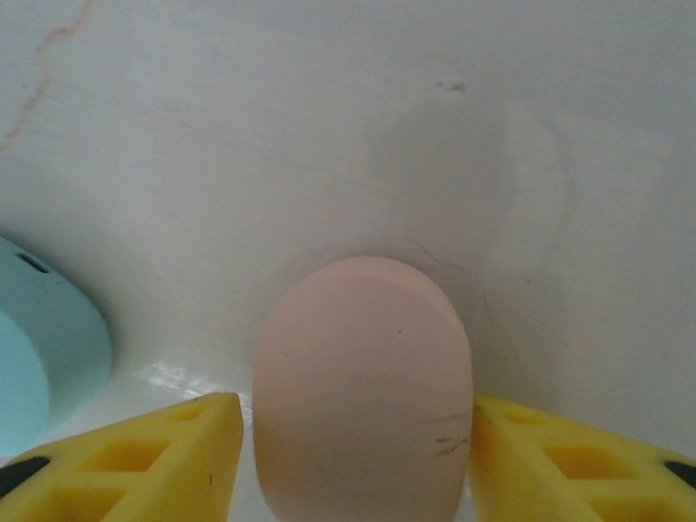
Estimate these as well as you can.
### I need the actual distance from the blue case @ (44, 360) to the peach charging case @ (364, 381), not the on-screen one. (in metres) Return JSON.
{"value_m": 0.068}

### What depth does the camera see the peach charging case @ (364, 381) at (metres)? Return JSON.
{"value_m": 0.072}

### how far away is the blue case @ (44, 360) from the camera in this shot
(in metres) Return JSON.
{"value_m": 0.088}

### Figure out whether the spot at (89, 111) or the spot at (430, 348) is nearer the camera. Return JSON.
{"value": "spot at (430, 348)"}

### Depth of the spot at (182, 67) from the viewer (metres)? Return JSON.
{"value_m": 0.091}

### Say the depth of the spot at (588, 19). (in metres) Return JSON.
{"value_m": 0.076}

